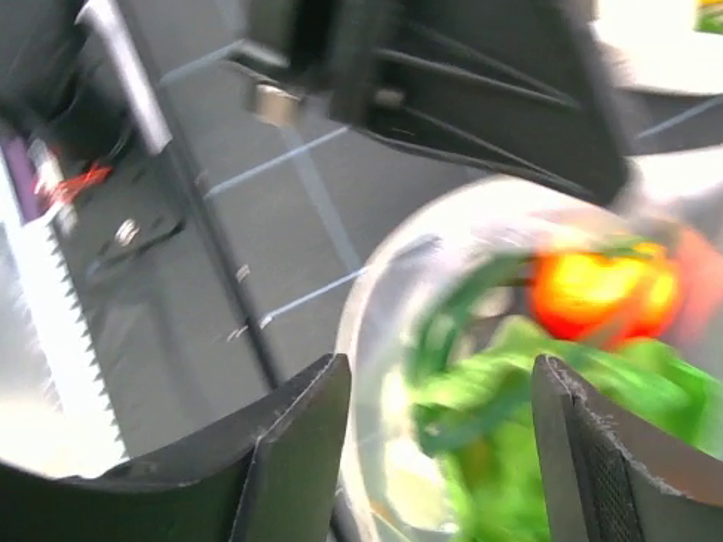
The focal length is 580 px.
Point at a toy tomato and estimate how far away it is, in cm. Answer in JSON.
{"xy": [584, 291], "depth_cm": 29.8}
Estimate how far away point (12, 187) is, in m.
0.422
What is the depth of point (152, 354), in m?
0.390
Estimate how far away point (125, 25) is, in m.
0.450
